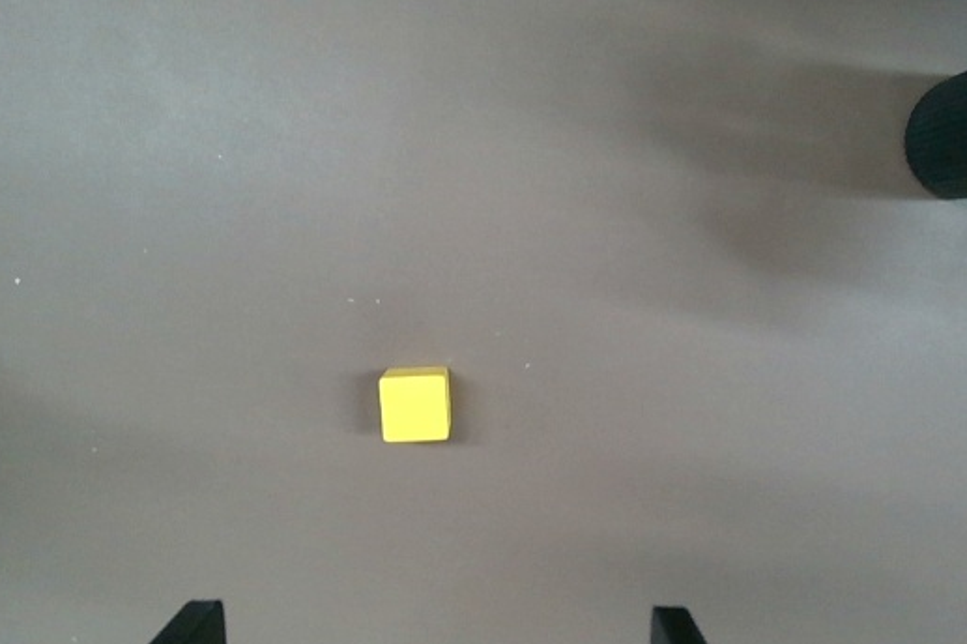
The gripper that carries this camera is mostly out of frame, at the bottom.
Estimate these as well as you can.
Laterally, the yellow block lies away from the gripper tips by 4 cm to the left.
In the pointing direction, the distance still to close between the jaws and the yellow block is 38 cm.
